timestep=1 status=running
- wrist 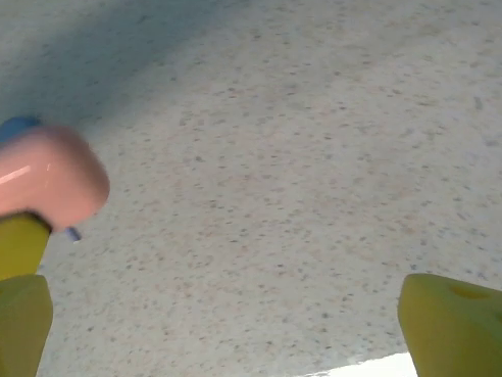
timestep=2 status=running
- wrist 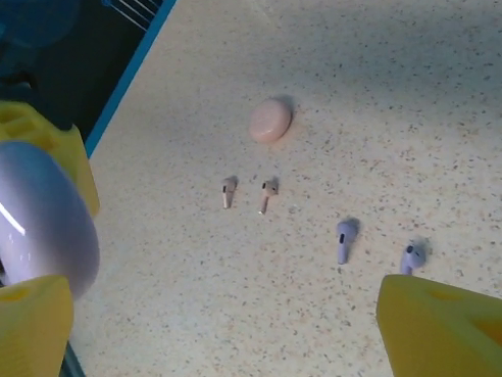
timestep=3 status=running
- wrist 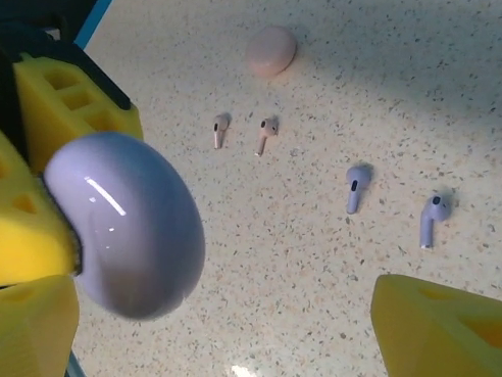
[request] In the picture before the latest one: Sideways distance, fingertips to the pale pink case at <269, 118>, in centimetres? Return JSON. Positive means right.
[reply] {"right_cm": 5.1}
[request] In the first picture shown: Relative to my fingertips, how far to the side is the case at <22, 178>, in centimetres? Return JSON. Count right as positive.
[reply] {"right_cm": -7.2}
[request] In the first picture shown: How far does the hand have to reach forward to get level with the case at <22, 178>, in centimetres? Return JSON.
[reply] {"answer_cm": 5.5}
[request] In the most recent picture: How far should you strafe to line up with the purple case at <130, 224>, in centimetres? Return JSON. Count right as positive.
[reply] {"right_cm": -2.0}
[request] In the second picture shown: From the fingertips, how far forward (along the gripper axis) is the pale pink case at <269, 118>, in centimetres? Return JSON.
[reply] {"answer_cm": 31.5}
